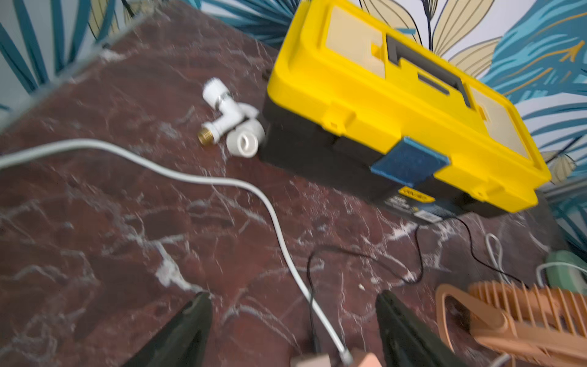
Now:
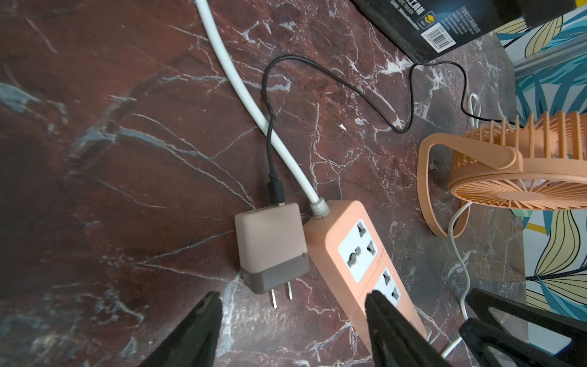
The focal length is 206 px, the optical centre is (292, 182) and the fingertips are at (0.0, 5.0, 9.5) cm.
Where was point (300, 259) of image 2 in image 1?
out of view
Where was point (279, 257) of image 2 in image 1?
out of view
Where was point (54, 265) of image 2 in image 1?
out of view
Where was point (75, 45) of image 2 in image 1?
[229, 267]
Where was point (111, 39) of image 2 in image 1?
[241, 261]
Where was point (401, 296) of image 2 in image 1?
out of view
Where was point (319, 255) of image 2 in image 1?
out of view
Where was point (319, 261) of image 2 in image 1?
out of view
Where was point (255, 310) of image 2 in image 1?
out of view
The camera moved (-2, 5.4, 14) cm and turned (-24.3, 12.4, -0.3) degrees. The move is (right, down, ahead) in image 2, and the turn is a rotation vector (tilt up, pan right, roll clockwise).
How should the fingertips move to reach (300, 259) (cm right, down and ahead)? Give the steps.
Match in image 1: out of view, so can't triangulate
Estimated depth ≈ 13.6 cm
Right of the camera ≈ 0.5 cm
Down from the camera ≈ 4.7 cm
From the fingertips = (right, down, depth) - fingertips = (0.5, 4.7, 13.6) - (0.0, 5.0, 9.5) = (0.5, -0.3, 4.1) cm
Between the fingers? no
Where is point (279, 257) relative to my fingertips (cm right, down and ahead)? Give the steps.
Match in image 1: out of view, so can't triangulate
Estimated depth ≈ 12.9 cm
Right of the camera ≈ -0.8 cm
Down from the camera ≈ 4.4 cm
From the fingertips = (right, down, depth) - fingertips = (-0.8, 4.4, 12.9) - (0.0, 5.0, 9.5) = (-0.8, -0.6, 3.4) cm
Between the fingers? no
